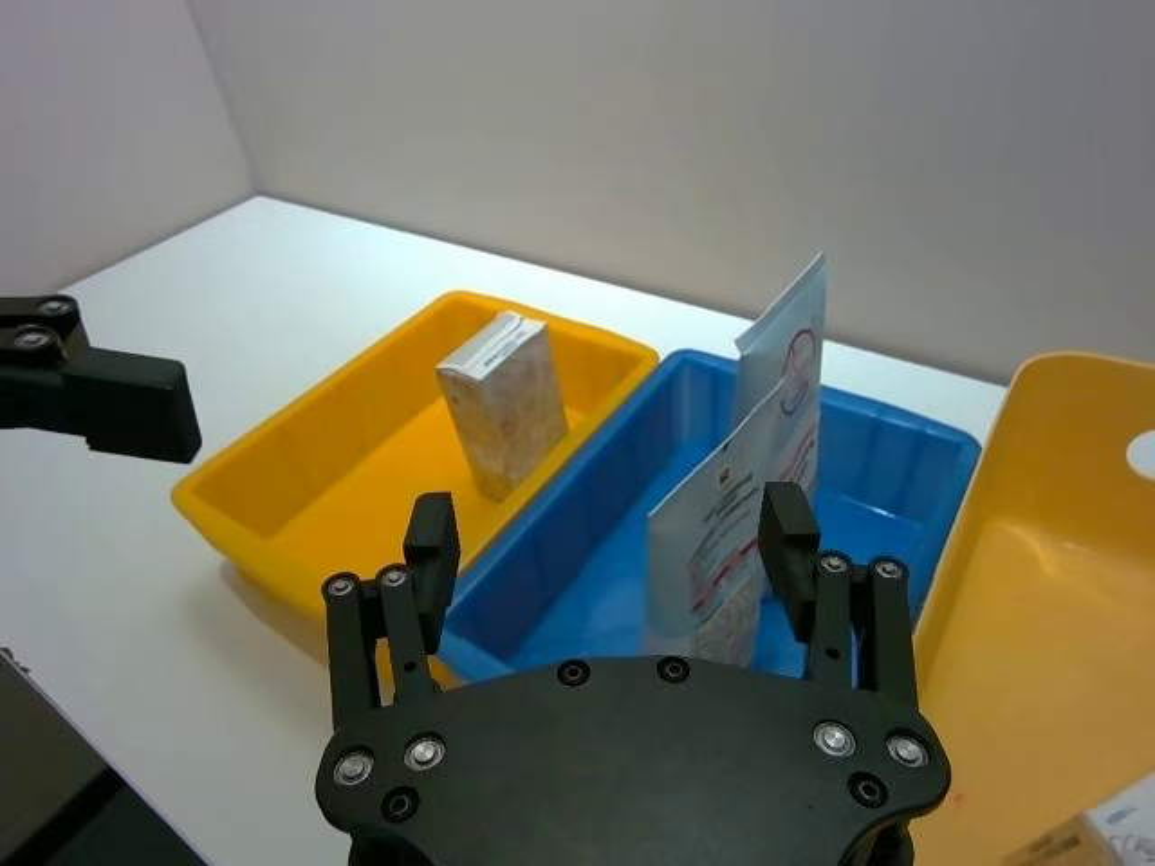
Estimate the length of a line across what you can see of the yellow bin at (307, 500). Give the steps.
Physical size ≈ 24.5 cm
Opposite edges: (247, 576), (598, 328)
Size in pixels = √((598 - 247)² + (576 - 328)²) = 430 px
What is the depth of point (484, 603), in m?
0.324
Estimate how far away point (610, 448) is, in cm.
38.5
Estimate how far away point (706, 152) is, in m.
0.514
